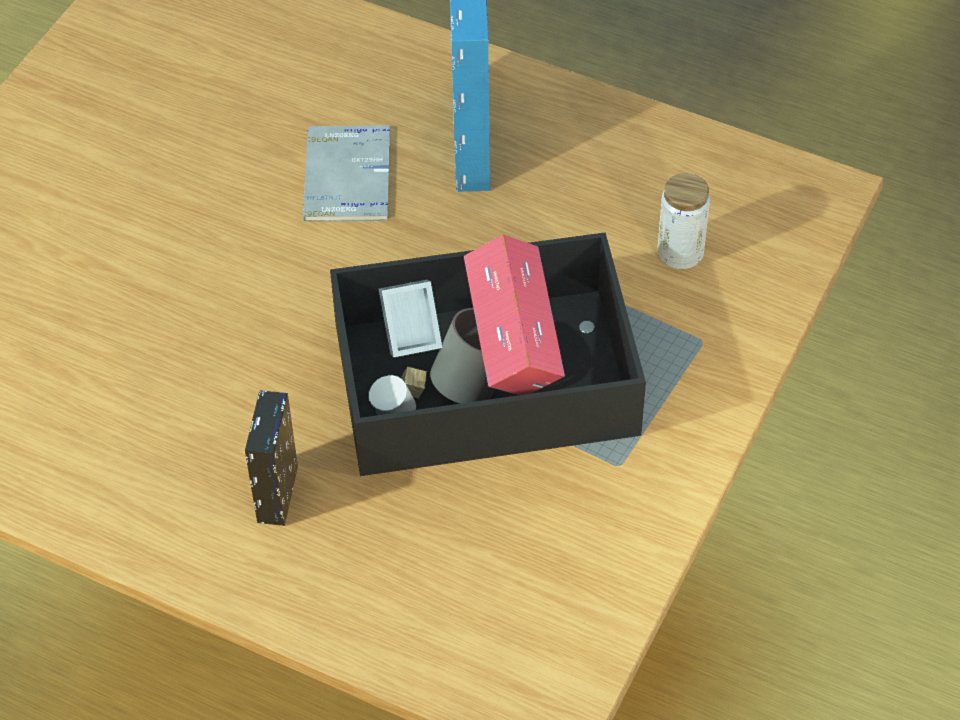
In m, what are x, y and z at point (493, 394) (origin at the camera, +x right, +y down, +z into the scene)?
(0.018, 0.047, 2.885)

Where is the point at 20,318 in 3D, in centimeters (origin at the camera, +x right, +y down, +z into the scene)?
(-64.4, -5.8, 297.8)

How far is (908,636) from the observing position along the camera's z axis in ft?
10.999

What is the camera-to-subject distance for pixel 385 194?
3096mm

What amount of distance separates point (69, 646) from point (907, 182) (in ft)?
5.701

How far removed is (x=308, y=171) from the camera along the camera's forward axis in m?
3.125

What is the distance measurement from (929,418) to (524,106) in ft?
3.063

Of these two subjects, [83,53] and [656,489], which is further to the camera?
[83,53]

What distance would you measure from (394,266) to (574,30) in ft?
4.733

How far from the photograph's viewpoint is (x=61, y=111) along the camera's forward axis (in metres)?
3.220

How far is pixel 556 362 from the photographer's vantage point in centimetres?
274.6

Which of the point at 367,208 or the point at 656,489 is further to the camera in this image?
the point at 367,208

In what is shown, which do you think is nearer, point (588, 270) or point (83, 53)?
point (588, 270)

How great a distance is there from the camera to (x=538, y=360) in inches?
106.93

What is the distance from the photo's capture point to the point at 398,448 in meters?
2.773

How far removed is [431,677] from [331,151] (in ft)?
2.918

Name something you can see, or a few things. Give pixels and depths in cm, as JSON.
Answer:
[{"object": "box", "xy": [513, 316], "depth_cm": 273.0}]

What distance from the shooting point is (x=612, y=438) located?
2.838 meters
